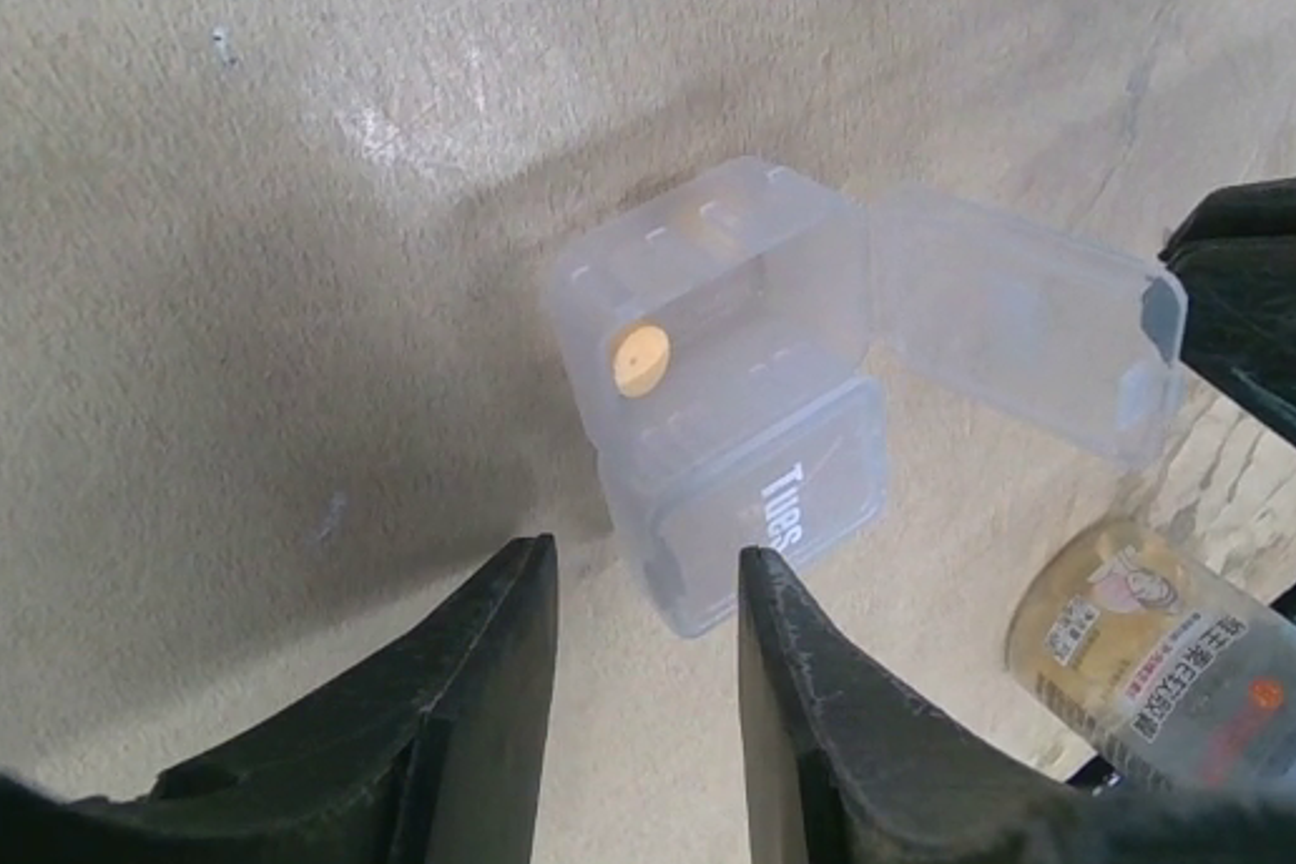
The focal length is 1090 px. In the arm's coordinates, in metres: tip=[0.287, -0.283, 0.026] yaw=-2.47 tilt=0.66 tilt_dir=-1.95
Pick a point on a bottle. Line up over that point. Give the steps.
Bottle: at (1199, 689)
Where the gripper would land: (646, 558)
Offset right in the picture ≈ 0.122 m
Offset up in the picture ≈ -0.074 m
Picture right, in the arm's axes = (cos(yaw), sin(yaw)) = (cos(-2.47), sin(-2.47)) = (-0.783, -0.622)
Picture up, in the arm's axes = (-sin(yaw), cos(yaw)) = (0.622, -0.783)
Move = offset right · picture right + offset up · picture up = 0.122 · (-0.783, -0.622) + (-0.074) · (0.622, -0.783) = (-0.142, -0.018) m
Target = tip + move = (0.287, -0.283) + (-0.142, -0.018) = (0.145, -0.301) m
Distance to move = √((-0.142)² + (-0.018)²) = 0.143 m
Lined up already (within 0.02 m)? 0.143 ≥ 0.02, so no
